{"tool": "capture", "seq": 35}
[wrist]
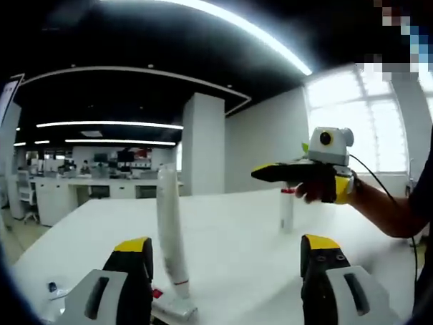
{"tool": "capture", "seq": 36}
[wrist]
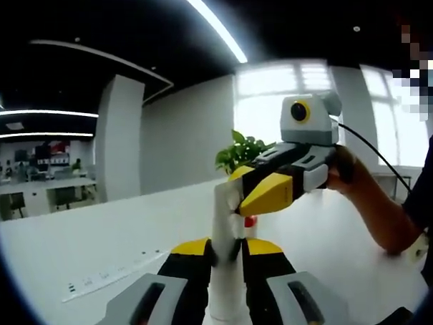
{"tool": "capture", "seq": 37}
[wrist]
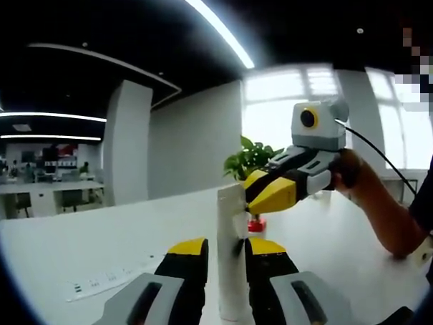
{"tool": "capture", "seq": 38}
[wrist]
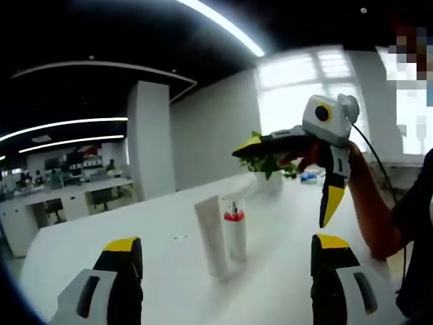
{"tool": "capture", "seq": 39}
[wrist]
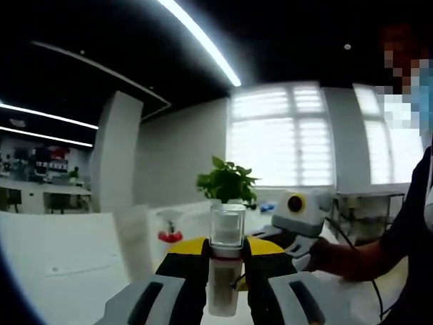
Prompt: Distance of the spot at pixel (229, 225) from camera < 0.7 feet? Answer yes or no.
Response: Yes

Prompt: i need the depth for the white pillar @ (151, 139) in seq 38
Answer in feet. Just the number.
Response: 8.5

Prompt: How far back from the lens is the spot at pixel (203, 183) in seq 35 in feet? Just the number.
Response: 9.4

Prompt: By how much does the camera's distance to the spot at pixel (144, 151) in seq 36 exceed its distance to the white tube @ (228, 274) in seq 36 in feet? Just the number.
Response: 11.4

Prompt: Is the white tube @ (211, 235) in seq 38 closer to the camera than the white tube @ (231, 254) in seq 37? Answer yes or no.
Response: No

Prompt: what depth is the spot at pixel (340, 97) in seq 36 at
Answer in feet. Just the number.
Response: 5.3

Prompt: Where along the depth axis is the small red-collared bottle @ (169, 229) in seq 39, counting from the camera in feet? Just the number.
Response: 0.8

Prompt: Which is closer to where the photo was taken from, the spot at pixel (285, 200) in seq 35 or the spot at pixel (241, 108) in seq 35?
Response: spot at pixel (285, 200) in seq 35

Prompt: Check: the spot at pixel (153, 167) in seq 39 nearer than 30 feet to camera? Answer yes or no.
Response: Yes

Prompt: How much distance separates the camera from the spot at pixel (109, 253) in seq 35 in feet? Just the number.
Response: 0.7

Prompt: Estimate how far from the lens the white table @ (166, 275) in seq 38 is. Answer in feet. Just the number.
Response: 0.9

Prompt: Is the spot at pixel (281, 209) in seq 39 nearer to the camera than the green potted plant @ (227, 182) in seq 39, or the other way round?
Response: spot at pixel (281, 209) in seq 39

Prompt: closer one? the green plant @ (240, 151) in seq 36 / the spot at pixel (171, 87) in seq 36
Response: green plant @ (240, 151) in seq 36

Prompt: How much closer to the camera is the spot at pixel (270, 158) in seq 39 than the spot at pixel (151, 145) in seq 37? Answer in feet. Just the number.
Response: 4.8

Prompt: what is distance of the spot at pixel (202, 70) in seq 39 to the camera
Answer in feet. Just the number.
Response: 7.4

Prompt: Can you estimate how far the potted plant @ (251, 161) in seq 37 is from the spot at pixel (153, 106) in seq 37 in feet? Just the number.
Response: 11.8

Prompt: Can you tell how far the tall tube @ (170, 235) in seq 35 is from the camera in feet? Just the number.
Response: 0.5

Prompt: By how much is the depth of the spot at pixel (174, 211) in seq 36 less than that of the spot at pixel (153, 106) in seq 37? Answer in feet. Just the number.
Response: 9.6

